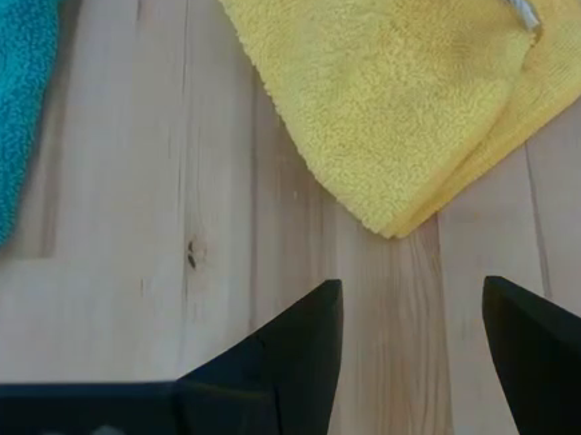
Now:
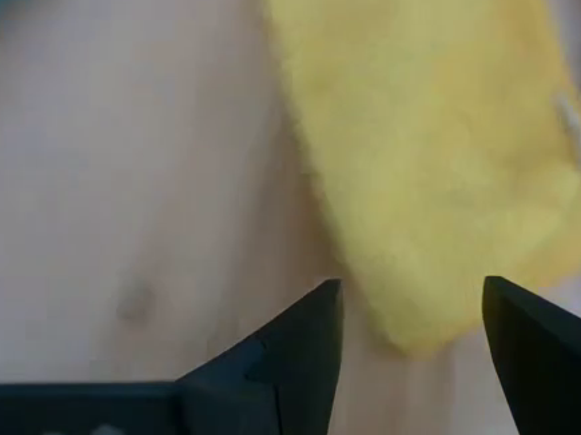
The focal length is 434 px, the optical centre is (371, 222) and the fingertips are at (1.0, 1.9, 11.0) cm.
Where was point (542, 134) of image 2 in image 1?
[479, 9]
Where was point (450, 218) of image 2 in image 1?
[401, 117]
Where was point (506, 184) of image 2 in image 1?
[449, 75]
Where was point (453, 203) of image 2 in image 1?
[401, 103]
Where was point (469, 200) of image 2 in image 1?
[415, 101]
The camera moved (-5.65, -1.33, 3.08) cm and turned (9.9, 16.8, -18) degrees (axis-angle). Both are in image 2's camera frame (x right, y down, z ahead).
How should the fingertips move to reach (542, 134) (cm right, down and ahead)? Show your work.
Same point in image 1: (479, 9)
Lens distortion: small
Corrected for the turn = (479, 9) rotated by (-9.9, -16.8, 18) degrees = (392, 122)
Parallax in x = 392 - 542 = -150 px
Pixels from centre = 392 - 371 = 21 px
Depth = (focal length × move right - pixels from centre × move ahead) / parallax = (434 × (-5.65) - 21 × 3.08) / (-150) = (-2452.1 - 64.68) / (-150) = -2516.78 / (-150) = 16.8 cm
Right of the camera = (x - centre x) × depth / focal length = (542 - 371) × 16.8 / 434 = 6.6 cm
Down from the camera = (y - centre y) × depth / focal length = (134 - 222) × 16.8 / 434 = -3.4 cm
From the fingertips = (right, down, depth) - fingertips = (6.6, -3.4, 16.8) - (1.0, 1.9, 11.0) = (5.6, -5.3, 5.8) cm
Is that point where the fingertips would close? no
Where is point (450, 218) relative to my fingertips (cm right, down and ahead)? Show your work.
Same point in image 1: (401, 117)
Lens distortion: small
Corrected for the turn = (401, 117) rotated by (-9.9, -16.8, 18) degrees = (294, 187)
Parallax in x = 294 - 450 = -156 px
Pixels from centre = 294 - 371 = -77 px
Depth = (focal length × move right - pixels from centre × move ahead) / parallax = (434 × (-5.65) - (-77) × 3.08) / (-156) = (-2452.1 - (-237.16)) / (-156) = -2214.94 / (-156) = 14.2 cm
Right of the camera = (x - centre x) × depth / focal length = (450 - 371) × 14.2 / 434 = 2.6 cm
Down from the camera = (y - centre y) × depth / focal length = (218 - 222) × 14.2 / 434 = -0.1 cm
From the fingertips = (right, down, depth) - fingertips = (2.6, -0.1, 14.2) - (1.0, 1.9, 11.0) = (1.6, -2.0, 3.2) cm
Is that point where the fingertips would close? no
